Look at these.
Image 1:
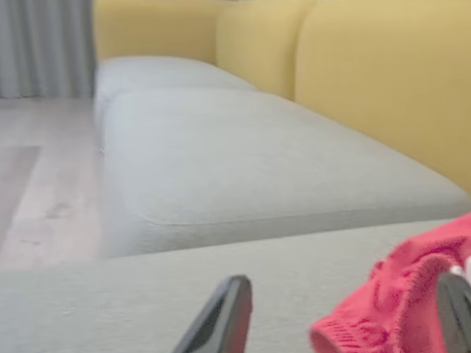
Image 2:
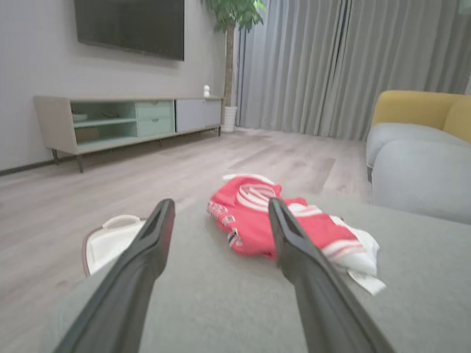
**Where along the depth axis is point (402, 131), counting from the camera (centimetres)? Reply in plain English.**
Approximately 188 cm.

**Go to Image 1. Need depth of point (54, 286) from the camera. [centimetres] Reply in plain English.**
Looks like 37 cm.

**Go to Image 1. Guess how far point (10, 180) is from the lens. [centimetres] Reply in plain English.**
Close to 185 cm.

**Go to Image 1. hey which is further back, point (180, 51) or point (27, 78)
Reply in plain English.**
Farther: point (27, 78)

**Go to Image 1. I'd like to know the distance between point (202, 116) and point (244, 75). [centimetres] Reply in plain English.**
About 115 cm.

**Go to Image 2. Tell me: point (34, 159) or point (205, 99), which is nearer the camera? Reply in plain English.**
The closer one is point (34, 159).

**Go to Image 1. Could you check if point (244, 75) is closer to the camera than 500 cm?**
Yes

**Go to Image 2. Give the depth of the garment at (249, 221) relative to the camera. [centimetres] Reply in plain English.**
I'd estimate 33 cm.

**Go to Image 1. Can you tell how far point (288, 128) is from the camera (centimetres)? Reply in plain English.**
The camera is 108 cm from point (288, 128).

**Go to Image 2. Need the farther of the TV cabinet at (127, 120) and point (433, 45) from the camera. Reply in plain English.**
Point (433, 45) sits farther back.

